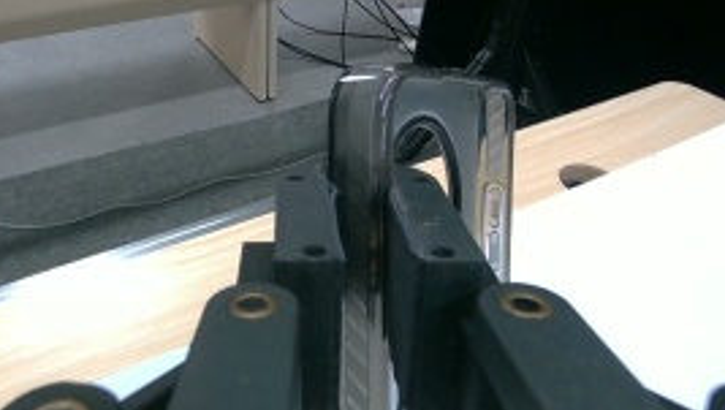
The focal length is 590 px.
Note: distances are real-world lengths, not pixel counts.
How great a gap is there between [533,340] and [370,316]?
0.139 ft

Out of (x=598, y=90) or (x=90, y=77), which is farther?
(x=90, y=77)

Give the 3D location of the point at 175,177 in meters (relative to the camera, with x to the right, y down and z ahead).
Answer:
(-0.484, -0.070, 1.480)

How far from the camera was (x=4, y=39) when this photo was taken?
130.0 centimetres

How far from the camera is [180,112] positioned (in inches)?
67.39

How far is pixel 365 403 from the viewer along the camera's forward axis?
0.105 meters

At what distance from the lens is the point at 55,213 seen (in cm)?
133.8

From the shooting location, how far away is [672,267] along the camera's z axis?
0.404 m

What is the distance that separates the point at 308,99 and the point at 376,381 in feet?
5.835

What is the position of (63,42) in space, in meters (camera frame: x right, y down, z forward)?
(-1.091, -0.595, 2.024)

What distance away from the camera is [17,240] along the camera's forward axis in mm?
1276

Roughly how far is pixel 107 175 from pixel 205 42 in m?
0.765

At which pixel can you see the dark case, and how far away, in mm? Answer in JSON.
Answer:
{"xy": [362, 183], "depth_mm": 104}

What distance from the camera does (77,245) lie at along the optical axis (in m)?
1.283

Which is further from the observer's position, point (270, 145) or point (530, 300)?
point (270, 145)

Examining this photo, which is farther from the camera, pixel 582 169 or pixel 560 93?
pixel 560 93

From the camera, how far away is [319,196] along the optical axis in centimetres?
9.7

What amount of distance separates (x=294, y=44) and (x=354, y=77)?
6.882ft
